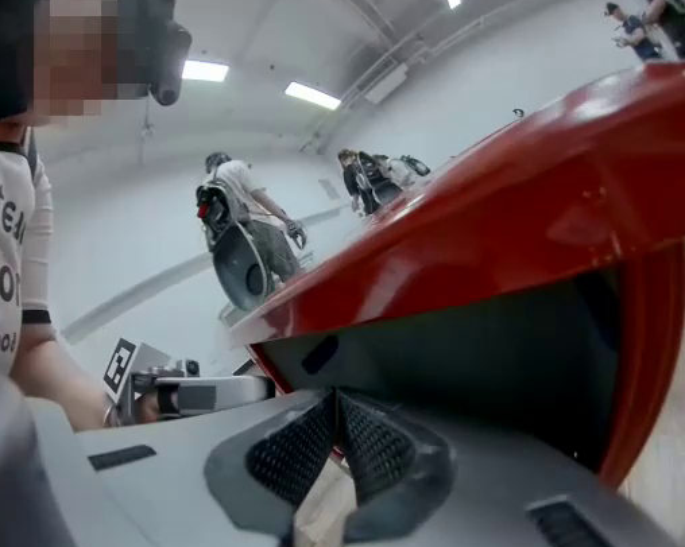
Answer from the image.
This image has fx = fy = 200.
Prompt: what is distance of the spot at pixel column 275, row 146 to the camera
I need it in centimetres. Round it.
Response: It's roughly 370 centimetres from the lens.

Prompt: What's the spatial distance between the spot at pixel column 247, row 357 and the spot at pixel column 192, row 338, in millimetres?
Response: approx 683 millimetres

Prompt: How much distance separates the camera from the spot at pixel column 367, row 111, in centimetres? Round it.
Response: Depth: 382 centimetres.

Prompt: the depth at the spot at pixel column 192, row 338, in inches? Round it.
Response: It's about 74 inches away.

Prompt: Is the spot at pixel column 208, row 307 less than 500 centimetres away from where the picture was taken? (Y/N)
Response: Y

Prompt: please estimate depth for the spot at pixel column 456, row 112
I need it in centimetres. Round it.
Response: 300 centimetres, roughly.

